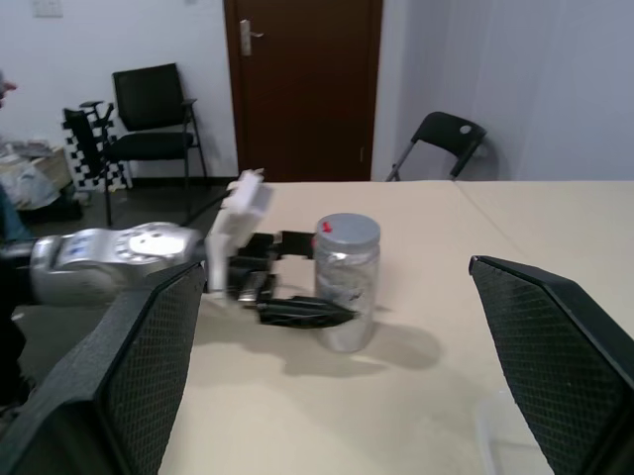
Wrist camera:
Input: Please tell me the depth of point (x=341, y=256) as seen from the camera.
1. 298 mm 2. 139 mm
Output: 1
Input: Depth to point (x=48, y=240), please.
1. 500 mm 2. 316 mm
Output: 2
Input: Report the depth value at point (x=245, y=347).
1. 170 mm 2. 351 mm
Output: 2
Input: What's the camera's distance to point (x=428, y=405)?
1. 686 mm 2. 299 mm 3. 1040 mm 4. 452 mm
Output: 2
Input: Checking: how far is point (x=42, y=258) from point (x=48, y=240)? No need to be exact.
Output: 18 mm
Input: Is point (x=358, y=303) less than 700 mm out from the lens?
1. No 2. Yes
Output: 2
